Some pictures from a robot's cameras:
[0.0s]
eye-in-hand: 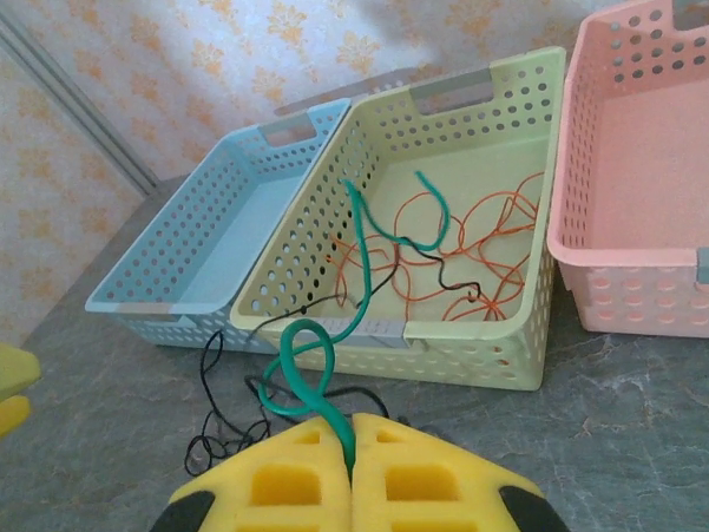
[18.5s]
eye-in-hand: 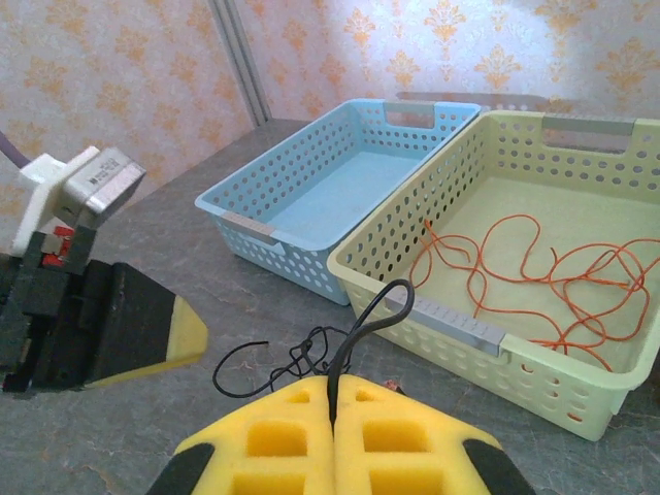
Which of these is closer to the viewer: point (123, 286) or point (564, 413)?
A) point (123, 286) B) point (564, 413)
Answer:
A)
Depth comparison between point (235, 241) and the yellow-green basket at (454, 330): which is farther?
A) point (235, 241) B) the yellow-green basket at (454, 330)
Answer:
A)
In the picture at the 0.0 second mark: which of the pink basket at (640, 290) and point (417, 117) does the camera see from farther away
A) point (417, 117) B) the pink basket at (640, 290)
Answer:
A)
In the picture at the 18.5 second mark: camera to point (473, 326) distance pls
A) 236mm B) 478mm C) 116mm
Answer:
A)
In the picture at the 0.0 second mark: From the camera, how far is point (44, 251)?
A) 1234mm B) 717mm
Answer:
B)
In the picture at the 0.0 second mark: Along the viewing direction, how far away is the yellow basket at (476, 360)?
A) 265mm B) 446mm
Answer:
A)
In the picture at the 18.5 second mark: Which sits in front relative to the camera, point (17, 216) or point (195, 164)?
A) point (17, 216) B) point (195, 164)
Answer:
A)
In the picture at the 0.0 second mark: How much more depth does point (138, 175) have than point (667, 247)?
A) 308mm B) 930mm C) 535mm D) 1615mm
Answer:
C)
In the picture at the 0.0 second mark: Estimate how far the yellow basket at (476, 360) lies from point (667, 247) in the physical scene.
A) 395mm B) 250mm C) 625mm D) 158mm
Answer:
D)
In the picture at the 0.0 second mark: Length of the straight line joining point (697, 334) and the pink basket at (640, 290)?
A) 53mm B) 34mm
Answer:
A)
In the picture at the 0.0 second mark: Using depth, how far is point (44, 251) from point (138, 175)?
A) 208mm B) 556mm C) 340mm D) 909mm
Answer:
A)
